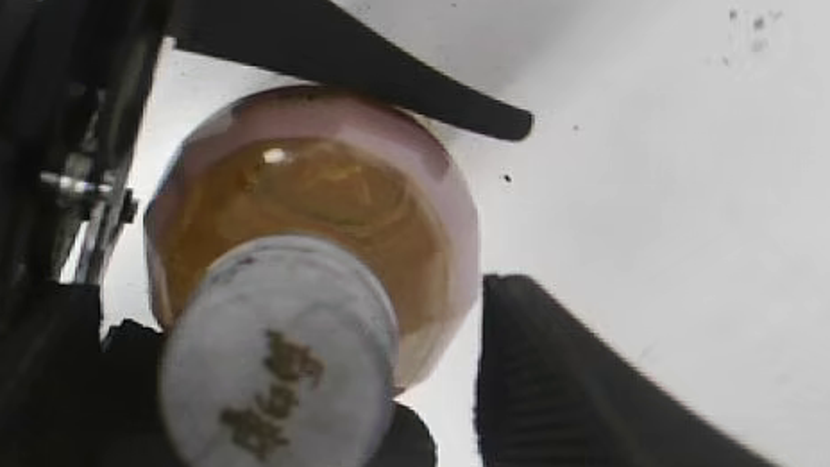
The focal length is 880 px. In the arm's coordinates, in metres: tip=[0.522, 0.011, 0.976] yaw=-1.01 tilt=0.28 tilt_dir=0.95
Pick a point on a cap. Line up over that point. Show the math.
Cap: pixel (276, 389)
Where the gripper would land: (295, 346)
Gap right in the picture ≈ -0.001 m
Gap up in the picture ≈ 0.002 m
Picture right, in the arm's axes = (cos(yaw), sin(yaw)) = (cos(-1.01), sin(-1.01)) = (0.532, -0.847)
Picture up, in the arm's axes = (-sin(yaw), cos(yaw)) = (0.847, 0.532)
Move = gap right × picture right + gap up × picture up = -0.001 × (0.532, -0.847) + 0.002 × (0.847, 0.532) = (0.001, 0.002) m
Goal = tip + move = (0.522, 0.011) + (0.001, 0.002) = (0.523, 0.013) m
Length of the move = √(0.001² + 0.002²) = 0.002 m
Lined up already (within 0.02 m)? 0.002 < 0.02, so yes
